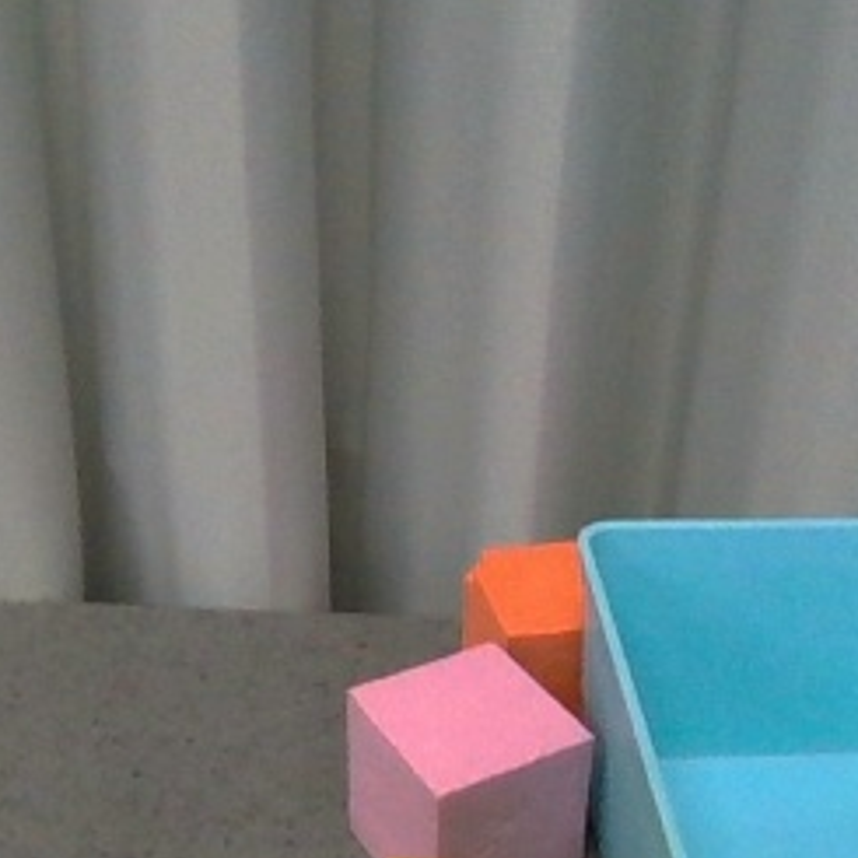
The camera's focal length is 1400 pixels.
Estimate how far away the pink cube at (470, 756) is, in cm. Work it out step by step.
Actual size ≈ 7.9 cm
Edges: (349, 749), (590, 763)
Apparent size = √((590 − 349)² + (763 − 749)²) = 241 px
Depth = focal length × actual size ÷ apparent size = 1400 × 7.9 ÷ 241 = 45.9 cm
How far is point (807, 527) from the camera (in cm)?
48.7
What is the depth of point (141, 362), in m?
0.586
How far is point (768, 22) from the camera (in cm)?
53.2
